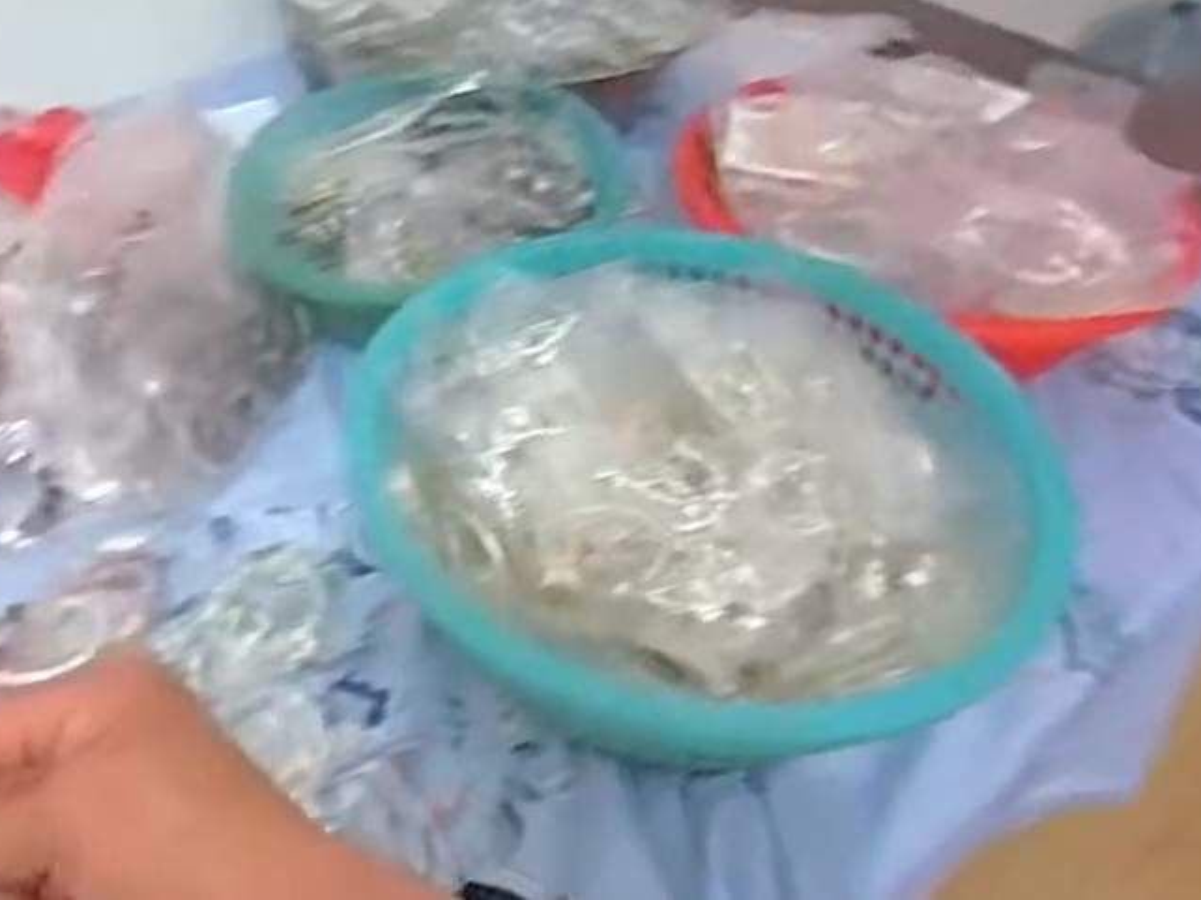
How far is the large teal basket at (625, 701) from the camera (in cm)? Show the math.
Edge pixels: (352, 495), (1075, 495)
Actual size ≈ 34.1 cm
Apparent size = 1075 - 352 = 723 px
Focal length ≈ 1080 px
Distance from the camera = focal length · actual size / apparent size = 1080 · 34.1 / 723 = 50.9 cm
